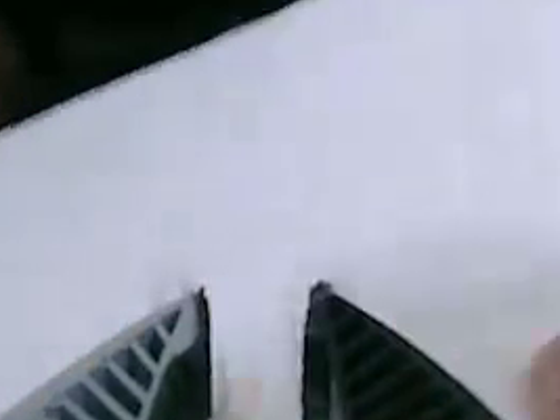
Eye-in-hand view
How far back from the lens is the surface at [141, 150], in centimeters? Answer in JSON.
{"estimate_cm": 41.6}
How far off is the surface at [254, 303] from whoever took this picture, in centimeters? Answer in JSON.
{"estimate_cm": 38.3}
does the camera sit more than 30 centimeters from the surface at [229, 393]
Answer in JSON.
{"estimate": true}
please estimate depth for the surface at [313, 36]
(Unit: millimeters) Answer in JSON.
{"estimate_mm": 419}
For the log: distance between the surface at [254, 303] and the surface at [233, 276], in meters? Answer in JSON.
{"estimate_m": 0.015}
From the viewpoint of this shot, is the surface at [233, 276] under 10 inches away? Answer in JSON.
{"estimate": false}
